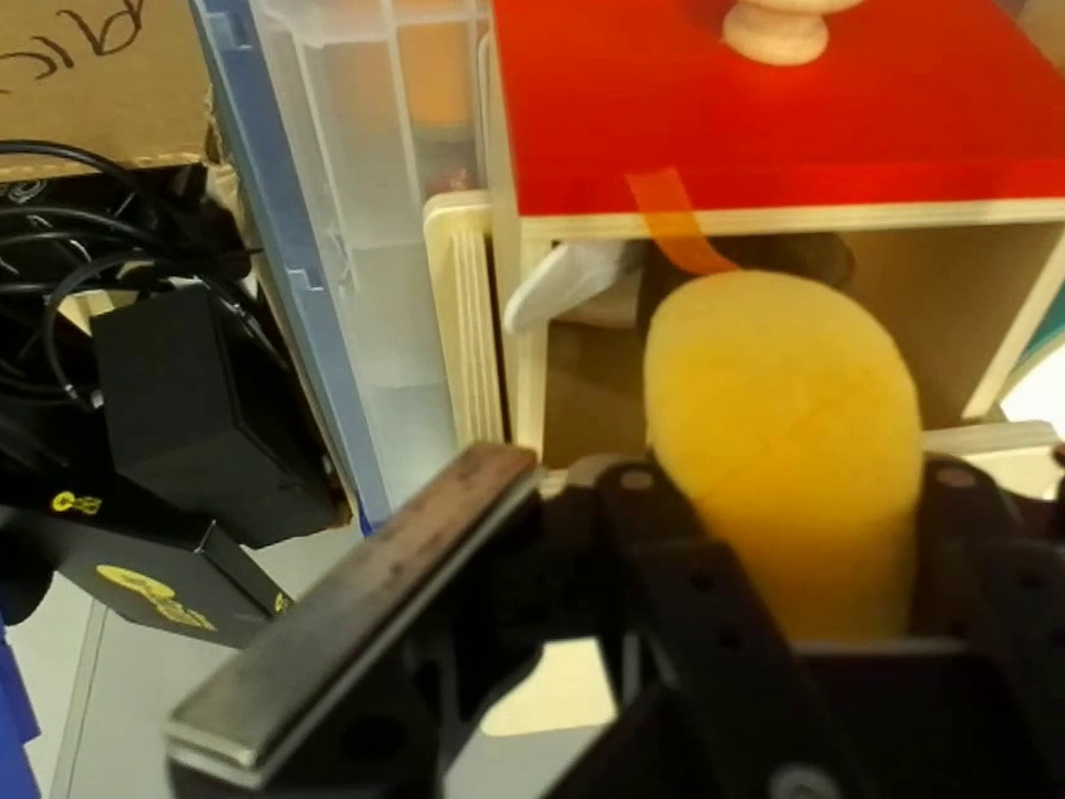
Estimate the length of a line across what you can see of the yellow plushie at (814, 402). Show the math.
Actual span ≈ 4.0 cm
Opposite edges: (645, 414), (918, 396)
Span in pixels = √((918 − 645)² + (414 − 396)²) = 274 px
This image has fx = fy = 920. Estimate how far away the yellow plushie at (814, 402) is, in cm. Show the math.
Depth = focal length × actual span / span in pixels = 920 × 4.0 / 274 = 13.4 cm
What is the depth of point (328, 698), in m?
0.085
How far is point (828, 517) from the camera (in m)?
0.121
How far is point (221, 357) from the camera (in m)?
0.446
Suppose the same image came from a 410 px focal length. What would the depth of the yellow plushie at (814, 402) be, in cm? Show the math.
Depth = focal length × actual span / span in pixels = 410 × 4.0 / 274 = 6.0 cm
